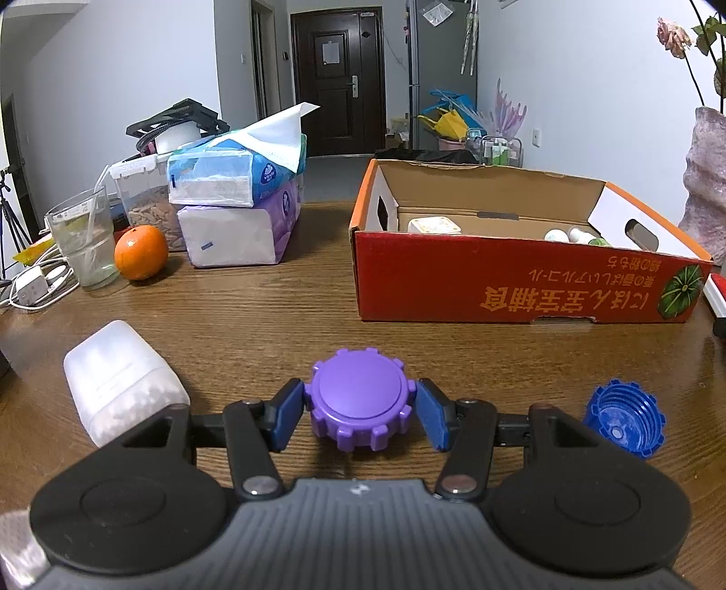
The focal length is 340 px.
Q: Which is closer: the straw, the purple notched cap at (360, 400)?
A: The purple notched cap.
Q: Depth of the frosted white container from the viewer?
A: ~0.147 meters.
Q: Before the grasp: does the purple notched cap at (360, 400) fit within a 0.089 meters grip aperture? Reply YES or NO.
A: YES.
Q: how far between the purple notched cap at (360, 400) and the blue bottle cap at (625, 420)
A: ~0.158 meters.
Q: Guess how far the blue bottle cap at (625, 420) is from the lens.
A: ~0.145 meters.
